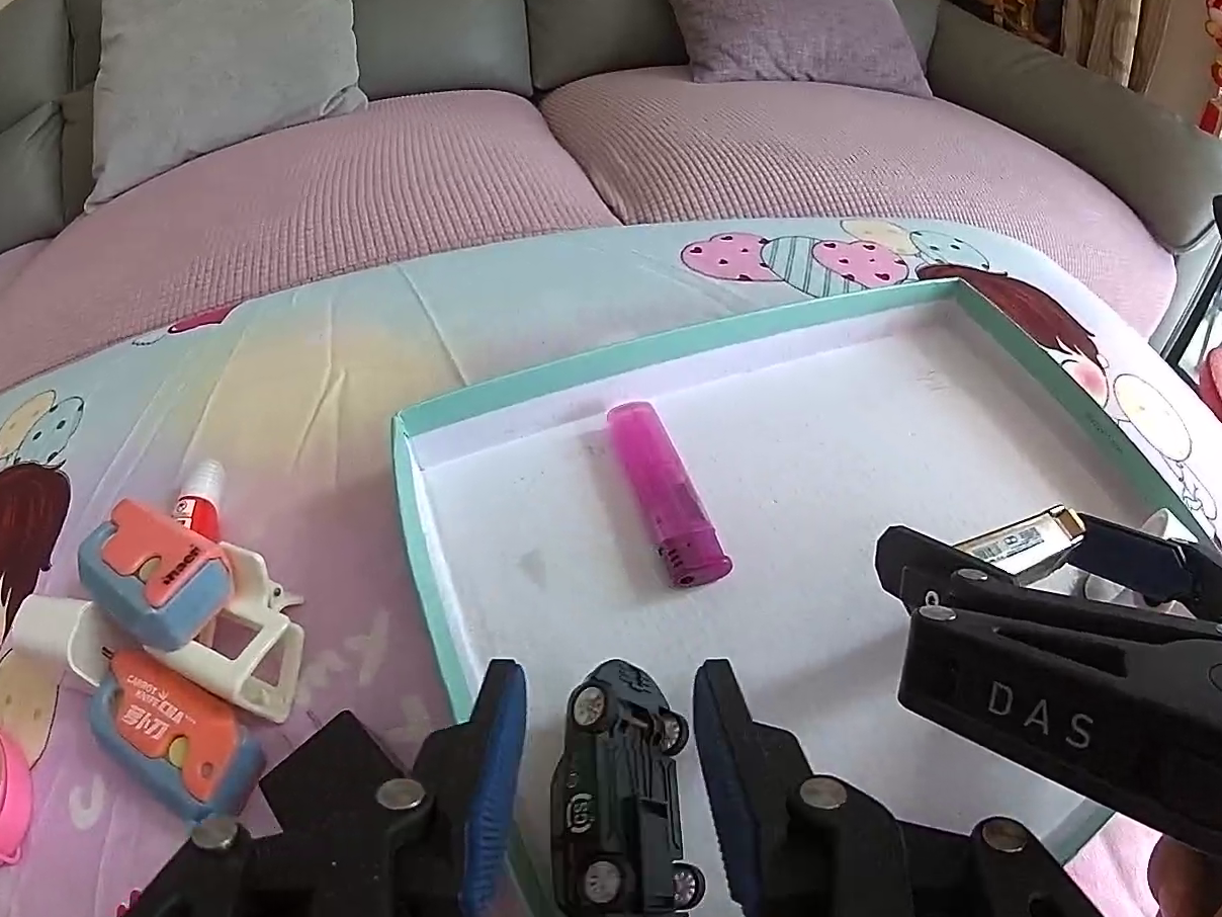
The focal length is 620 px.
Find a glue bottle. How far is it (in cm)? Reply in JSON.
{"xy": [203, 497], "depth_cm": 21.5}
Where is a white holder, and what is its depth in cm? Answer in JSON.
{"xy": [244, 664], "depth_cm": 16.0}
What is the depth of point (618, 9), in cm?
66.6
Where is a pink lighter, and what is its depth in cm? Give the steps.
Pixel: (669, 507)
Endpoints: (638, 507), (692, 480)
Apparent size = √((692 - 638)² + (507 - 480)²) = 60 px
Physical size ≈ 2.1 cm
Distance = focal length · physical size / apparent size = 620 · 2.1 / 60 = 21.7 cm
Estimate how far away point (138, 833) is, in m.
0.146
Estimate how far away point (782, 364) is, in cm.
26.8
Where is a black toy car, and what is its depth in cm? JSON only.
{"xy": [625, 821], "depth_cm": 12.4}
